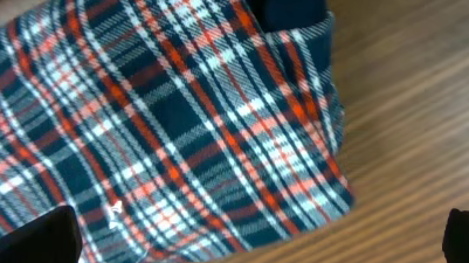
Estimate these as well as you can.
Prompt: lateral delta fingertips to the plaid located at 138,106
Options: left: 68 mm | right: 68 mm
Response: left: 68 mm

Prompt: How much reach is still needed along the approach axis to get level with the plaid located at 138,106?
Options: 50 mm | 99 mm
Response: 99 mm

